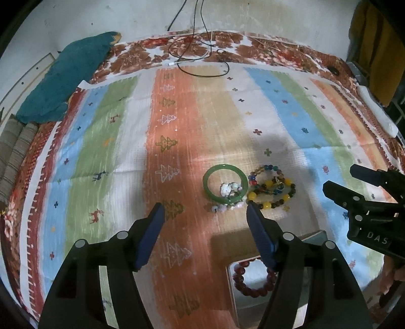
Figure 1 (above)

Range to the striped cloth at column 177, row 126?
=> 12.4 inches
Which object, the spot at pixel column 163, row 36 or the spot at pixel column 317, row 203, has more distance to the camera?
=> the spot at pixel column 163, row 36
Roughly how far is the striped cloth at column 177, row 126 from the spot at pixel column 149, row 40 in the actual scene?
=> 26.6 inches
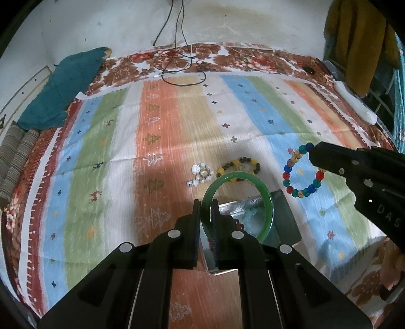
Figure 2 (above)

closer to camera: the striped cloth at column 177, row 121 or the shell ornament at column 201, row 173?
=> the shell ornament
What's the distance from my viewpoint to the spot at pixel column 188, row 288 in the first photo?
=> 6.5 inches
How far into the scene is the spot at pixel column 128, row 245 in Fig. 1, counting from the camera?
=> 2.6 inches
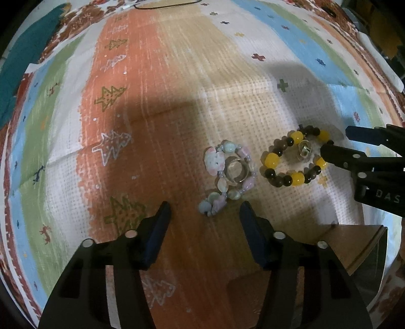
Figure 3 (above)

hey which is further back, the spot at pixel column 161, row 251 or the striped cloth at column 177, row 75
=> the striped cloth at column 177, row 75
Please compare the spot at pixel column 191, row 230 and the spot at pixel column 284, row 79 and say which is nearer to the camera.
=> the spot at pixel column 191, row 230
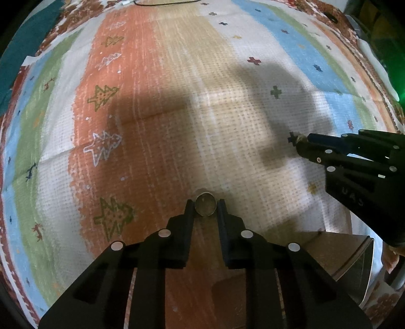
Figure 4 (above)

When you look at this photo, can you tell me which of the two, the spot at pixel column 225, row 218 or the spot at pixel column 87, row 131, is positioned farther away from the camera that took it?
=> the spot at pixel column 87, row 131
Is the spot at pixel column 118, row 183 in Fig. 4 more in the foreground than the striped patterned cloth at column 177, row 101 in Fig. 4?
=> yes
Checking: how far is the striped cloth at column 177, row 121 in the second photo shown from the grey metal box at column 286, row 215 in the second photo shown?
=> 13.2 inches
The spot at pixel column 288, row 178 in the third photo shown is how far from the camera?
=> 4.7 inches
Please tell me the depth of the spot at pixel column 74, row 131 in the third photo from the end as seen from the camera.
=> 14.8 inches
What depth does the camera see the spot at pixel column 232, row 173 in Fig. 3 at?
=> 4.9 inches
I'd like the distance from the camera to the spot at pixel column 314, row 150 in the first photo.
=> 11.5 inches
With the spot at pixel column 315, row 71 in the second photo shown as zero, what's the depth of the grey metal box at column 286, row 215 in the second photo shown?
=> -19.9 inches
